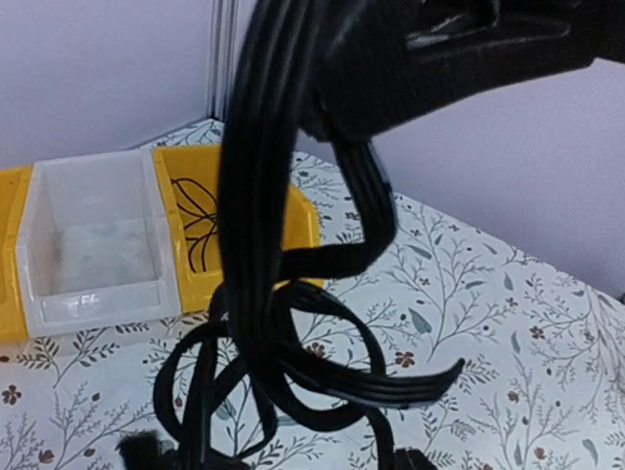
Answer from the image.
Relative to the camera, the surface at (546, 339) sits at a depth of 387 millimetres.
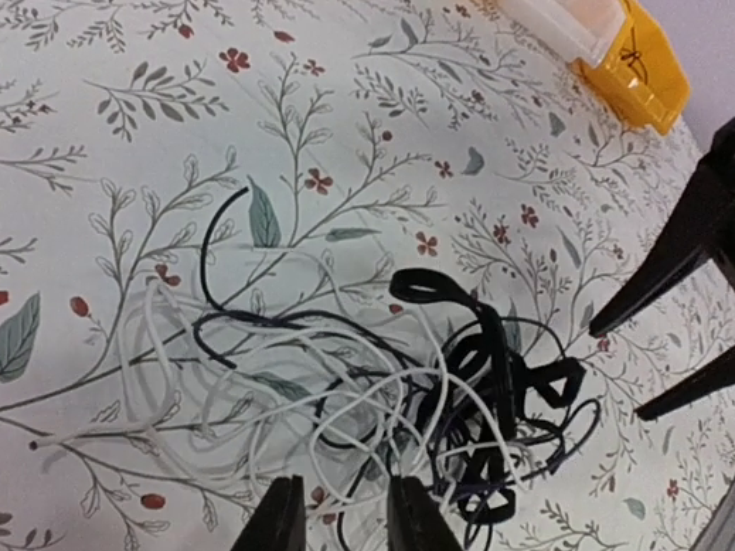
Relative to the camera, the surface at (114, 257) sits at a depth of 161 millimetres.
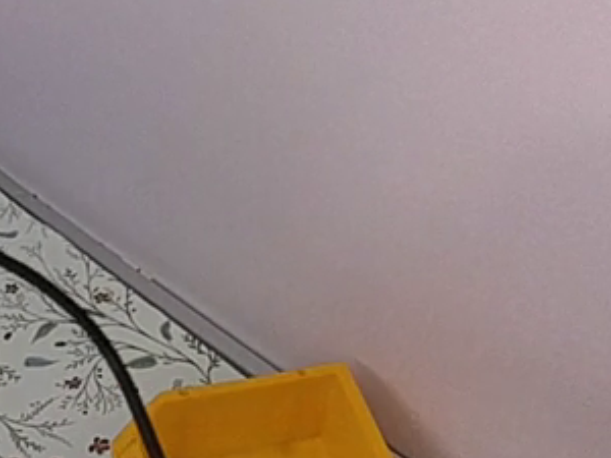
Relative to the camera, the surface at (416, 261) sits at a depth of 469 millimetres.
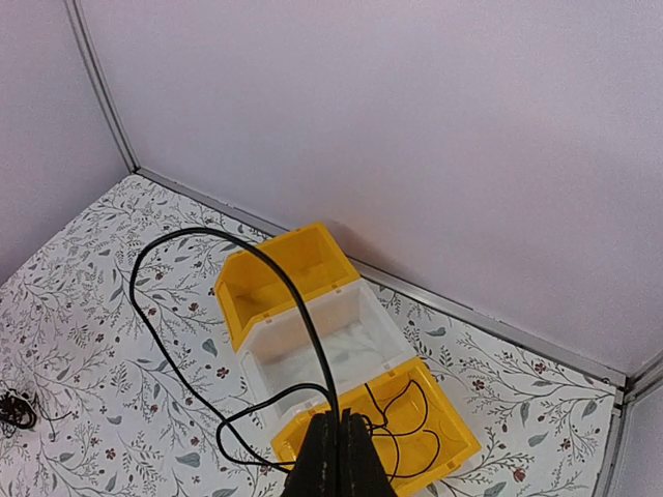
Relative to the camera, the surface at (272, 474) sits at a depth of 337 millimetres.
